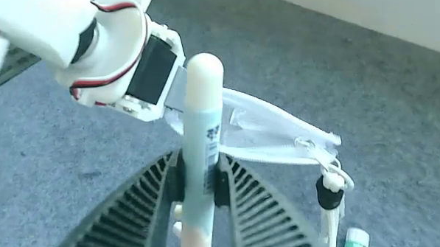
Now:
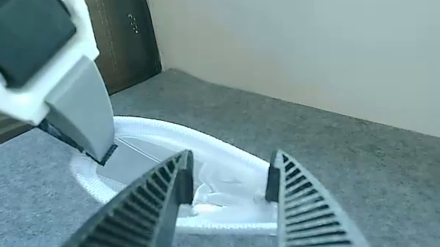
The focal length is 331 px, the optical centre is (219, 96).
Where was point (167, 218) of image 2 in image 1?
on the gripper
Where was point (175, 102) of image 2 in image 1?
[199, 7]
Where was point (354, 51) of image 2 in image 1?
out of view
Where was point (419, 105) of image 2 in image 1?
[429, 24]
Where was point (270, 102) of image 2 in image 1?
[291, 10]
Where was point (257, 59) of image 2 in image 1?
out of view
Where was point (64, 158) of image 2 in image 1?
hidden
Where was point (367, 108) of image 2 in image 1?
[381, 22]
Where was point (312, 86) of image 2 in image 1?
out of view
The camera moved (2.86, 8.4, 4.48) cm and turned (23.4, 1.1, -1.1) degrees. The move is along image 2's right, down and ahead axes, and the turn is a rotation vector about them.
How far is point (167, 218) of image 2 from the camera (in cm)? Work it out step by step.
In image 1: it moves with the camera, so can't triangulate
Depth: about 10.0 cm
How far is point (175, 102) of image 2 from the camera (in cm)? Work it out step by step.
In image 1: (199, 7)
Lens distortion: small
With the camera's turn undone = (199, 7) rotated by (-23.4, -1.1, 1.1) degrees = (193, 144)
Disparity in y = 144 - 102 = 42 px
Pixels from centre = 144 - 96 = 48 px
Depth = (focal length * move down - pixels from centre * move ahead) / disparity = (331 * 8.4 - 48 * 4.48) / 42 = (2780.4 - 215.04) / 42 = 2565.36 / 42 = 61.1 cm
